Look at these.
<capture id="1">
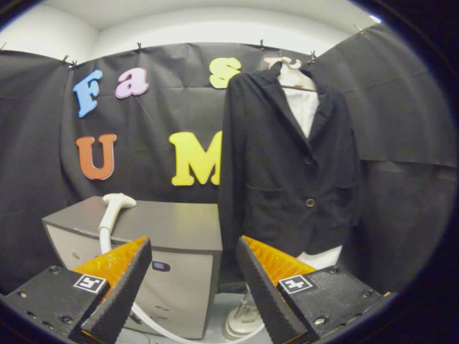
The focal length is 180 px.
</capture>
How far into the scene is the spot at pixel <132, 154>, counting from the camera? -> Approximately 0.896 meters.
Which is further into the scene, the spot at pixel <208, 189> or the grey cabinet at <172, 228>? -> It would be the spot at pixel <208, 189>.
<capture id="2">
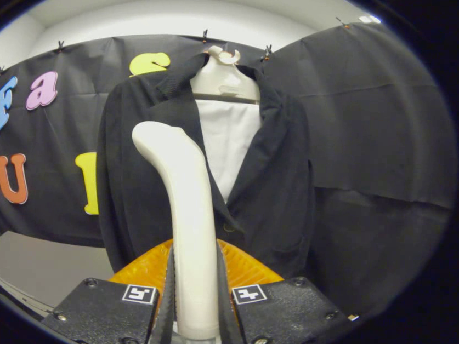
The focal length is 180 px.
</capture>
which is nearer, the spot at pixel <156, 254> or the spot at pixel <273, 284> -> The spot at pixel <273, 284> is the nearer one.
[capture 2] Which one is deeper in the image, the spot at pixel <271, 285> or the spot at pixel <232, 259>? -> The more distant is the spot at pixel <232, 259>.
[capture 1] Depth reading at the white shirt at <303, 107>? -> The depth is 0.444 meters.
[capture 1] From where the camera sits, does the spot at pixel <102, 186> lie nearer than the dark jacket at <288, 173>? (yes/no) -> No.
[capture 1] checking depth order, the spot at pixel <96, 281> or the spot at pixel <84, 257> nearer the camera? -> I'd say the spot at pixel <96, 281>.
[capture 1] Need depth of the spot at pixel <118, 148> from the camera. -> I'd estimate 0.891 meters.
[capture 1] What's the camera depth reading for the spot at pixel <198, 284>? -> I'd estimate 0.332 meters.
